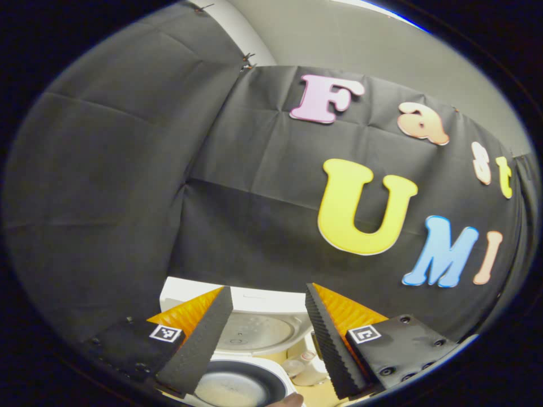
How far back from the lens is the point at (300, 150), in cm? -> It's about 65.8 cm away.
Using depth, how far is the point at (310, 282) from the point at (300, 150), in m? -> It's about 0.564 m.
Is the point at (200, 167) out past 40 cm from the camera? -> yep
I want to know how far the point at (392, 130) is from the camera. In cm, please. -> 55.4 cm from the camera.
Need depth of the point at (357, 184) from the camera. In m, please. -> The point at (357, 184) sits about 0.573 m away.
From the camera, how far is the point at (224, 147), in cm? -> It's about 73.8 cm away.
